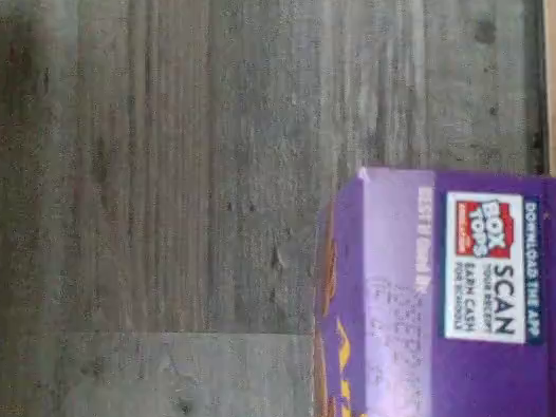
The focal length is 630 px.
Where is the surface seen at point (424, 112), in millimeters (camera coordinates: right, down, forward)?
(102, -67, 445)

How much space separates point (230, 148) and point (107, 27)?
0.445 ft

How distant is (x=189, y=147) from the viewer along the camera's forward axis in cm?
46.9

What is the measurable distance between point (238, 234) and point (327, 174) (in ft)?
0.253

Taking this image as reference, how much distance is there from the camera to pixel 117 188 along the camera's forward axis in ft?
1.558

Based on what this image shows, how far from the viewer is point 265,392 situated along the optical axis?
1.458 feet

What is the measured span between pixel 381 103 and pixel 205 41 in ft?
0.454

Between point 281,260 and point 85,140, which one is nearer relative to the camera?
point 281,260

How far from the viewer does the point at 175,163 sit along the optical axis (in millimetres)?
470

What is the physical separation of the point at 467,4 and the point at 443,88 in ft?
0.201

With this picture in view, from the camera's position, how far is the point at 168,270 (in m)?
0.463

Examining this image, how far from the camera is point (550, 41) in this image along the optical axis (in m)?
0.371

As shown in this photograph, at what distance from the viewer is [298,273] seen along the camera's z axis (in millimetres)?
448

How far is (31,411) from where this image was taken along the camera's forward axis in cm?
46.9

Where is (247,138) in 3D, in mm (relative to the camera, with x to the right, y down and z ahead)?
(-22, -51, 463)

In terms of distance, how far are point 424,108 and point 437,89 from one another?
1.6 centimetres

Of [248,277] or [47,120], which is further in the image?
[47,120]

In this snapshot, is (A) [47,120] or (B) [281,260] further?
(A) [47,120]

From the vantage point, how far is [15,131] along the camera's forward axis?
492 mm

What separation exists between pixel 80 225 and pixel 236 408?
0.176 m

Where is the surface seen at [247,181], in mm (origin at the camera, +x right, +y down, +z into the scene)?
(-22, -20, 460)
